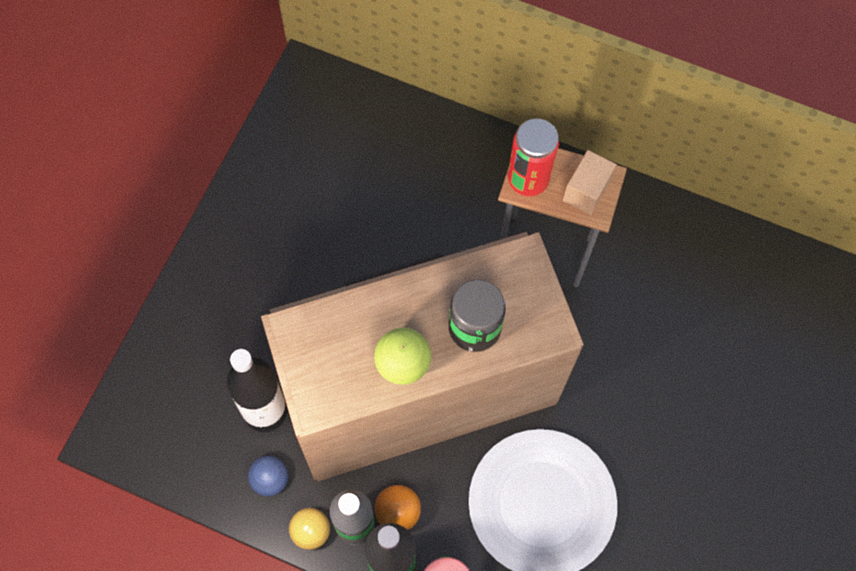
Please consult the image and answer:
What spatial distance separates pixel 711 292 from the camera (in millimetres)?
2064

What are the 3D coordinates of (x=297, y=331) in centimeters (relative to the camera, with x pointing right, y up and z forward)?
(-19.3, -6.8, 169.0)

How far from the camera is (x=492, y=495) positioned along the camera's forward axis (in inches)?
75.58

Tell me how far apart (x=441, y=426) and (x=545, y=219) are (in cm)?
47.6

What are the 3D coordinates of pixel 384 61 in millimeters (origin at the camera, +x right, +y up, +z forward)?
(-82, 426, 2173)

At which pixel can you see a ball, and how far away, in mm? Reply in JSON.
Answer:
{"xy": [309, 528], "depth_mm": 1839}

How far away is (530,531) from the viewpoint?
1904mm

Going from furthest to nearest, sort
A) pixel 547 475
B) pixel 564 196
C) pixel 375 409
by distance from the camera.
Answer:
pixel 547 475
pixel 564 196
pixel 375 409

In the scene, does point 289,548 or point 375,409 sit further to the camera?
point 289,548

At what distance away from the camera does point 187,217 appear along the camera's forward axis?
2.828 meters

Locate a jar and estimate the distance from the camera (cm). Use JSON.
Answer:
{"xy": [476, 315], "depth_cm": 158.8}

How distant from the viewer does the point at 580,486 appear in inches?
76.01

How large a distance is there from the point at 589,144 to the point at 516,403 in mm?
546

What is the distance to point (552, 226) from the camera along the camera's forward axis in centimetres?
210.7

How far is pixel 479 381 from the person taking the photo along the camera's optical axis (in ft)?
5.488

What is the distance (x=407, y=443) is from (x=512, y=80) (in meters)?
0.673

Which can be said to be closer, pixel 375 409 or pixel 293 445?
pixel 375 409

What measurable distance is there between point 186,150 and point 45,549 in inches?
40.21

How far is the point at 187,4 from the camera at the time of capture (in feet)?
10.003
